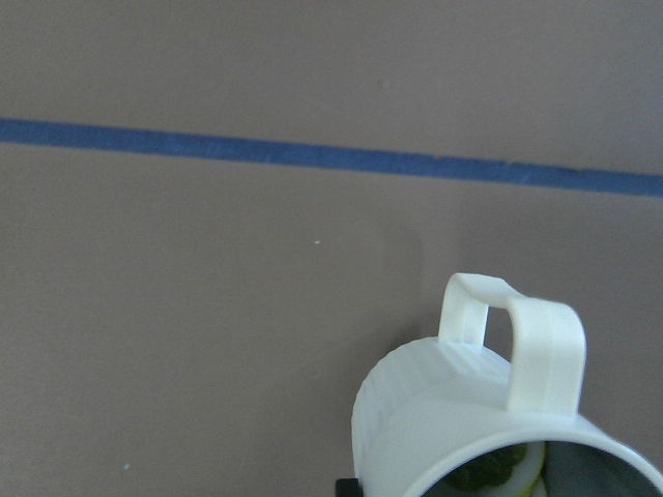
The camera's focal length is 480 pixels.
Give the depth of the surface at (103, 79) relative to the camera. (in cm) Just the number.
20.2
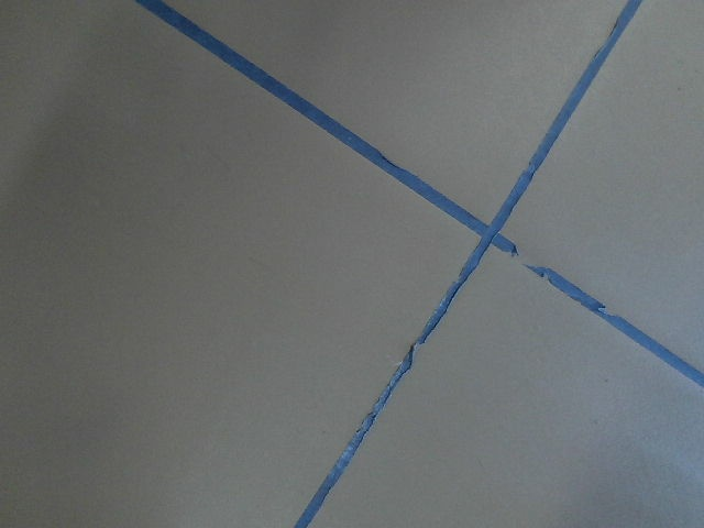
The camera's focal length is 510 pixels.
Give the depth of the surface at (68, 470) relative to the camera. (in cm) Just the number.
37.8
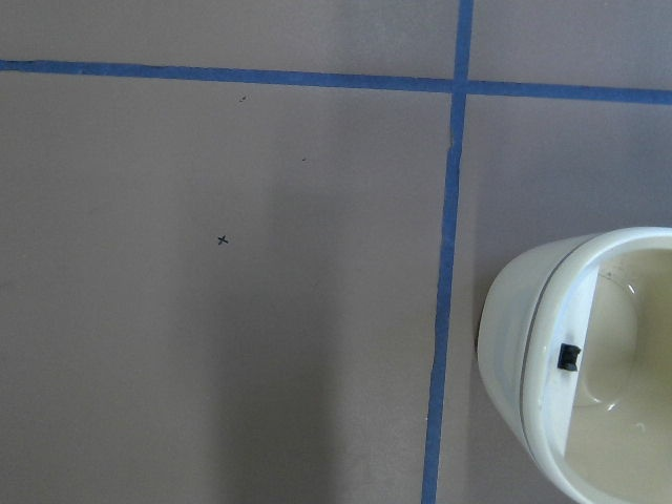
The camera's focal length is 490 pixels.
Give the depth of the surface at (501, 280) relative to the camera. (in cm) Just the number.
32.7
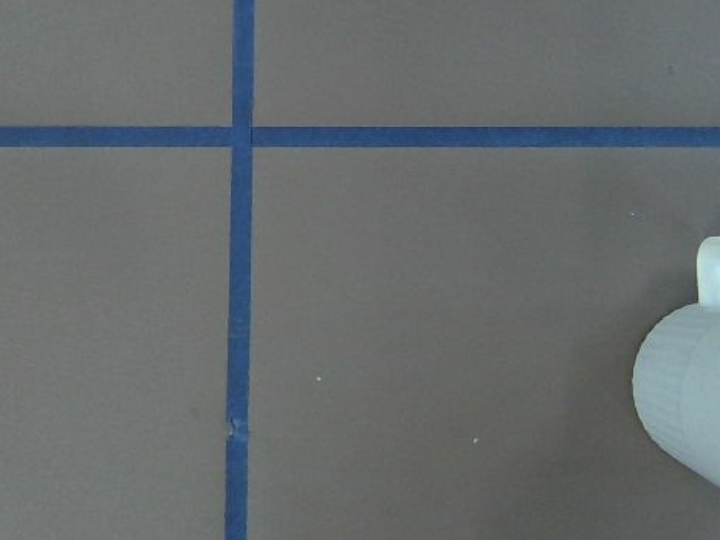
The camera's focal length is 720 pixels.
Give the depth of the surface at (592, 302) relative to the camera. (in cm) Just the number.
33.8
